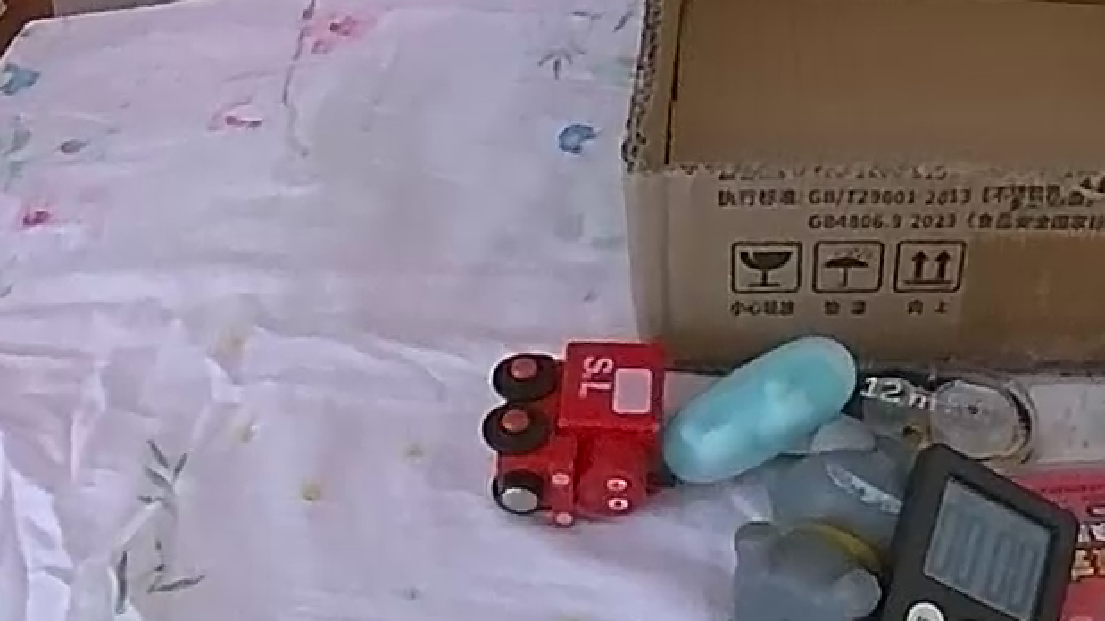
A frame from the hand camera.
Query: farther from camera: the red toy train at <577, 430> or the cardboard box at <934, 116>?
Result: the cardboard box
